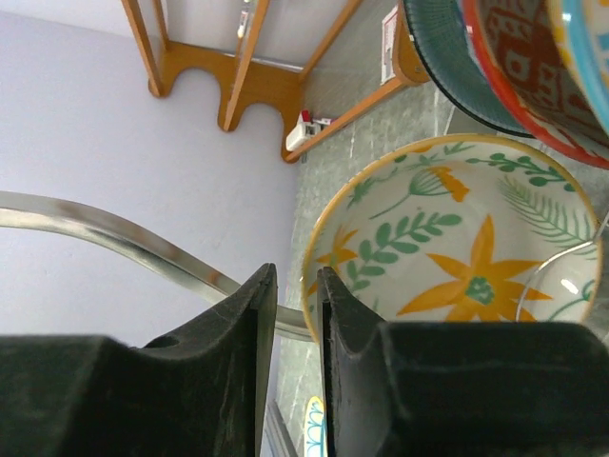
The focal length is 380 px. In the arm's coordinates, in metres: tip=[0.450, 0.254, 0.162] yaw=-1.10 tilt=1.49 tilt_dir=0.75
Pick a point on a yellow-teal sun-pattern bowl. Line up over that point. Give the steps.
Yellow-teal sun-pattern bowl: pixel (439, 233)
Going straight down, the gripper lands at: (518, 286)
Error right in the picture ≈ -0.004 m
Error up in the picture ≈ 0.025 m
Picture right, in the arm's axes = (cos(yaw), sin(yaw)) = (cos(-1.10), sin(-1.10)) = (0.454, -0.891)
Picture up, in the arm's axes = (-sin(yaw), cos(yaw)) = (0.891, 0.454)
Move = error right × picture right + error up × picture up = -0.004 × (0.454, -0.891) + 0.025 × (0.891, 0.454) = (0.020, 0.015) m
New position = tip + move = (0.450, 0.254) + (0.020, 0.015) = (0.470, 0.269) m
Distance to move = √(0.020² + 0.015²) = 0.025 m
Lined up to begin with (within 0.02 m)? 0.025 ≥ 0.02, so no
